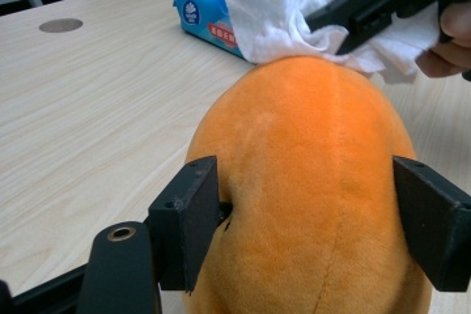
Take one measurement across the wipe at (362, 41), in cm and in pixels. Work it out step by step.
Actual size ≈ 9.4 cm
Edges: (236, 38), (436, 43)
Apparent size = √((436 − 236)² + (43 − 38)²) = 200 px
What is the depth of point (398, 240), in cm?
8.1
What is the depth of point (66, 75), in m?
0.29
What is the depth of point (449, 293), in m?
0.16
